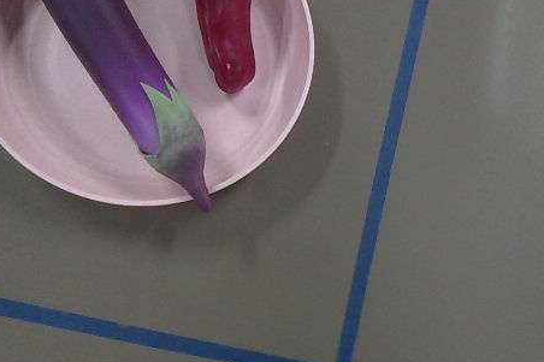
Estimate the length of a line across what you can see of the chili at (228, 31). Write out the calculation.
Real size ≈ 3.0 cm
Endpoints: (201, 32), (250, 31)
Apparent size = √((250 - 201)² + (32 - 31)²) = 49 px
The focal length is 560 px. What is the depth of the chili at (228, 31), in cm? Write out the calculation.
Distance from the camera = focal length · real size / apparent size = 560 · 3.0 / 49 = 34.3 cm
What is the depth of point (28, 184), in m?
0.344
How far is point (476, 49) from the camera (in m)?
0.389
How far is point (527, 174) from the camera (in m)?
0.384
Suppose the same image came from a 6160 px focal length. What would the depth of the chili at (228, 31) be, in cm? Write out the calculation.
Distance from the camera = focal length · real size / apparent size = 6160 · 3.0 / 49 = 377.1 cm
